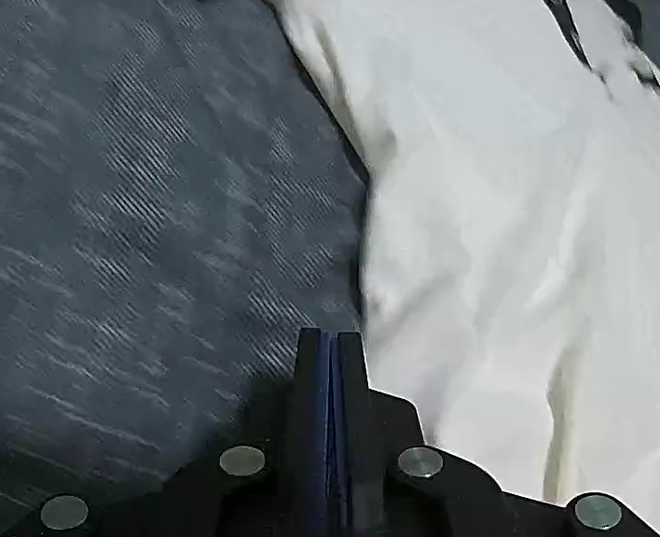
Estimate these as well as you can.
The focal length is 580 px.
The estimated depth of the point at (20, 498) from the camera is 99 millimetres.
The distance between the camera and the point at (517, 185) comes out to 228 millimetres.
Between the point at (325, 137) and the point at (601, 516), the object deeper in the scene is the point at (325, 137).
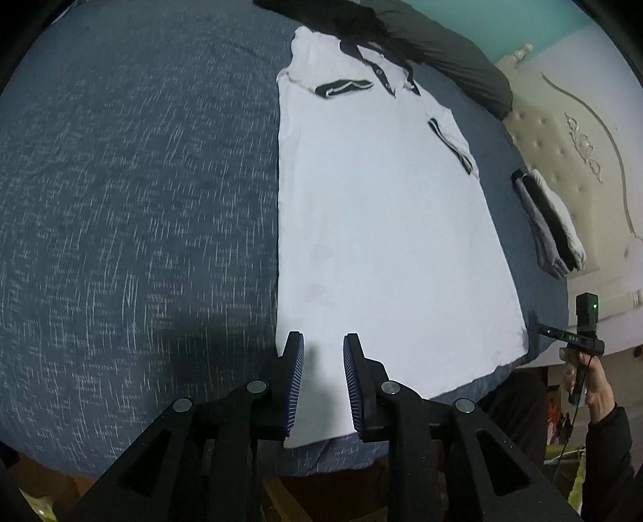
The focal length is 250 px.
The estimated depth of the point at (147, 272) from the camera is 135 millimetres.
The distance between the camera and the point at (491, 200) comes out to 463 millimetres.
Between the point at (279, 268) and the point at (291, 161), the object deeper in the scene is the point at (291, 161).
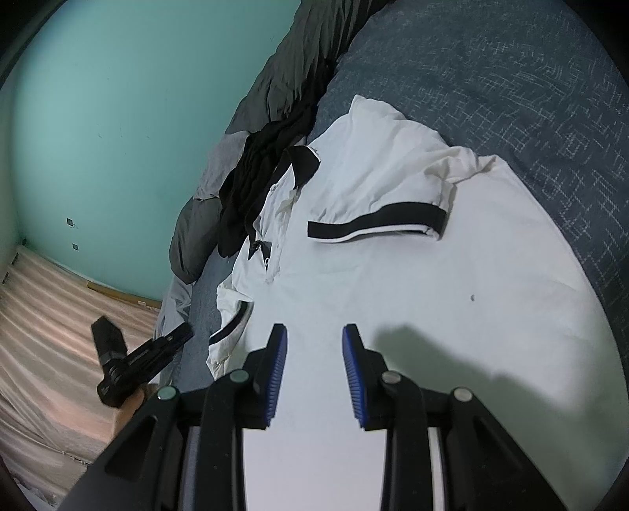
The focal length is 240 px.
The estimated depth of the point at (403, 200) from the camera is 147 millimetres.
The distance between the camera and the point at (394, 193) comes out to 157 millimetres.
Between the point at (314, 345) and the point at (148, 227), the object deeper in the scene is the point at (148, 227).
